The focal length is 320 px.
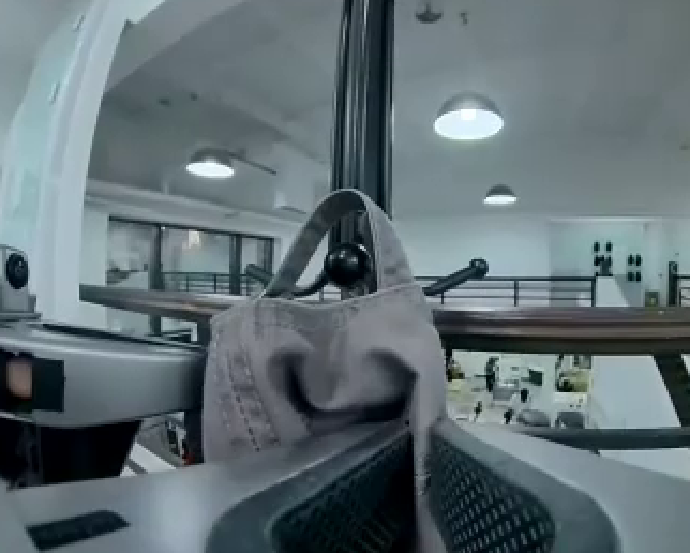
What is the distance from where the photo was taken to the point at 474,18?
2125 millimetres

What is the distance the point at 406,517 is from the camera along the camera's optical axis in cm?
10.0

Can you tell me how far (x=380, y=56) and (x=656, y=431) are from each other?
2.359ft

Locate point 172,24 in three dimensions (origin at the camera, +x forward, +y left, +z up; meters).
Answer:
(1.224, 0.848, 1.117)

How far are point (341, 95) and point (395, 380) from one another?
0.879 ft

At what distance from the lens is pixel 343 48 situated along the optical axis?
0.28 m

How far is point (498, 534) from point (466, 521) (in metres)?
0.01

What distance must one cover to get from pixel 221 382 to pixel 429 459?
83mm

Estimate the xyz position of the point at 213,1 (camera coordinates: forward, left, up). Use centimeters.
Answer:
(109.6, 60.6, 111.5)

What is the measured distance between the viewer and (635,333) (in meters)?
0.38

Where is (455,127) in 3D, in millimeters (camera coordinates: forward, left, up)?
(2191, -796, 1131)

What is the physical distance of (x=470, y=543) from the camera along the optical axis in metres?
0.08

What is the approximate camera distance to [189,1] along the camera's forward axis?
3.570 feet

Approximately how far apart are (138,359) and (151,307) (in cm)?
105.6

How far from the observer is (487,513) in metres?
0.07

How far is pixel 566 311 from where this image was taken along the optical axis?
0.46 m

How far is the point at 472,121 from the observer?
206.2 centimetres
